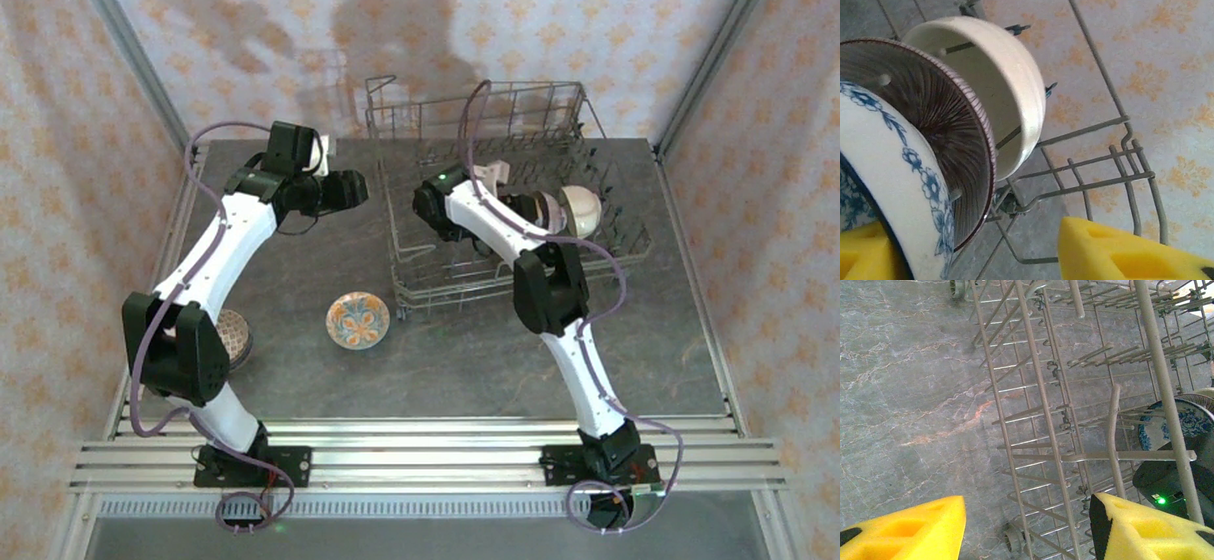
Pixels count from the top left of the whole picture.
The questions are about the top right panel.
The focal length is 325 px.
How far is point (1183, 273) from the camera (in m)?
0.062
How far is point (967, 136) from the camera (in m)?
0.136
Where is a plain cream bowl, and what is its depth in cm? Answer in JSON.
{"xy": [994, 68], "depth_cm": 19.3}
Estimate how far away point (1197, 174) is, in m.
0.438
